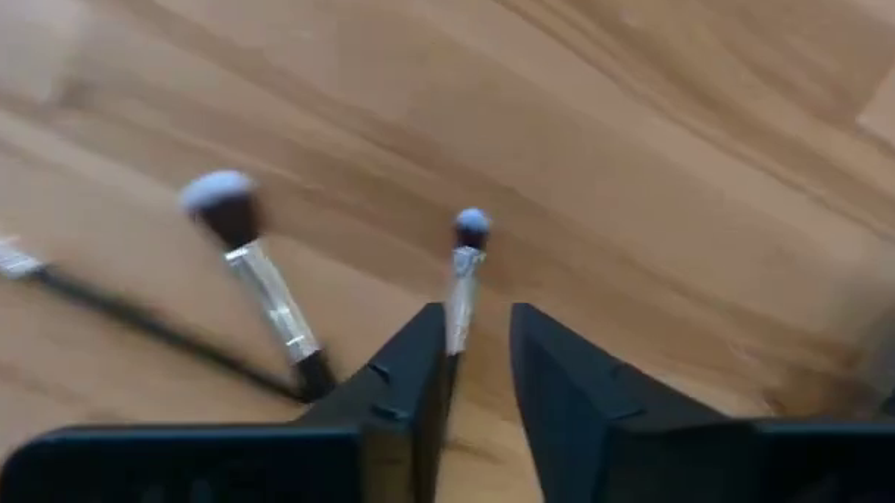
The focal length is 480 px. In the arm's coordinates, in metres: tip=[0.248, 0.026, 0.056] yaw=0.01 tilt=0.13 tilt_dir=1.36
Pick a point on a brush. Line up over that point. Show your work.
Brush: at (219, 202)
Spot straight below the gripper: (462, 244)
Error right in the picture ≈ -0.086 m
Error up in the picture ≈ 0.017 m
Picture right, in the arm's axes = (cos(yaw), sin(yaw)) = (cos(0.01), sin(0.01)) = (1.000, 0.010)
Picture up, in the arm's axes = (-sin(yaw), cos(yaw)) = (-0.010, 1.000)
Move = error right * picture right + error up * picture up = -0.086 * (1.000, 0.010) + 0.017 * (-0.010, 1.000) = (-0.086, 0.016) m
Goal = tip + move = (0.248, 0.026) + (-0.086, 0.016) = (0.162, 0.042) m
Distance to move = sqrt((-0.086)^2 + 0.016^2) = 0.087 m
Lined up before moving (within 0.02 m)? 0.087 >= 0.02, so no
